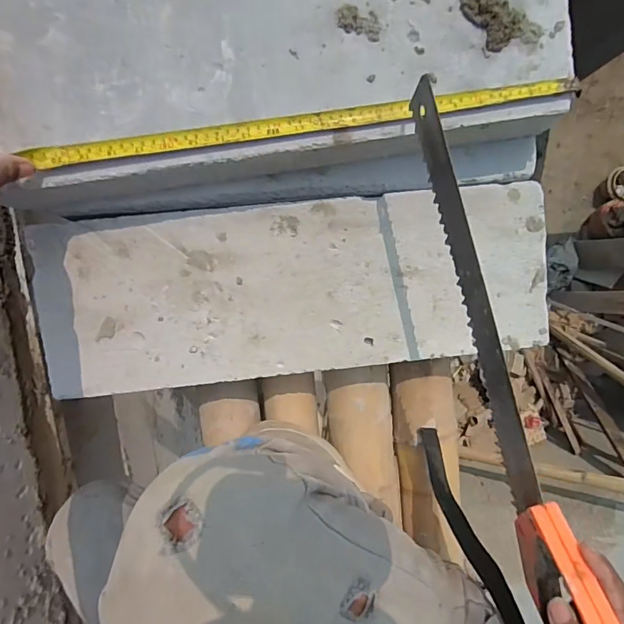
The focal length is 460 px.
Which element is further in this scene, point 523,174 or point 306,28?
point 523,174

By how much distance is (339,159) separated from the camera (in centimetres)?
52.7

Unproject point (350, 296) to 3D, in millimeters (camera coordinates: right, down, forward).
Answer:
(47, -16, 538)

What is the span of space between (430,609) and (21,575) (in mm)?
595

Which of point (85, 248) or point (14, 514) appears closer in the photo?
point (85, 248)

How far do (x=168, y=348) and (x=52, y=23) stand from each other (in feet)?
1.087

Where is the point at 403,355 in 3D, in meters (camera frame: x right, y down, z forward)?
(0.111, 0.054, 0.541)

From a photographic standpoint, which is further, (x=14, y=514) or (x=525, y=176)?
(x=14, y=514)

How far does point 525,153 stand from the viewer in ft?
1.745

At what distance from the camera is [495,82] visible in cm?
45.5

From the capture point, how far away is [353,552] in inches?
9.16

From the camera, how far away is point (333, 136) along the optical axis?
1.507 ft

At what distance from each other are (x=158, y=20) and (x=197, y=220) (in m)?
0.189

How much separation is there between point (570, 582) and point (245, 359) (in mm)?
378

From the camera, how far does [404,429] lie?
640 millimetres

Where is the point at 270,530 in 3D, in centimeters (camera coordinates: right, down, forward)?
(-1.9, 10.0, 20.1)

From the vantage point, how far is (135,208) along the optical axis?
1.784 ft

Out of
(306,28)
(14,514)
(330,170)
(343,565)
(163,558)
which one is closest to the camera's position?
(163,558)

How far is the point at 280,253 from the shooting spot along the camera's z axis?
53.8 centimetres

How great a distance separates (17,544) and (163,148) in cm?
56.4

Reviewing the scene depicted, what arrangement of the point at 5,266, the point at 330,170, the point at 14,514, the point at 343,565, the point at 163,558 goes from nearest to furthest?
1. the point at 163,558
2. the point at 343,565
3. the point at 330,170
4. the point at 14,514
5. the point at 5,266

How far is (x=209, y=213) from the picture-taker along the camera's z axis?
542 mm

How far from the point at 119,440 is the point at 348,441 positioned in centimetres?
65.6
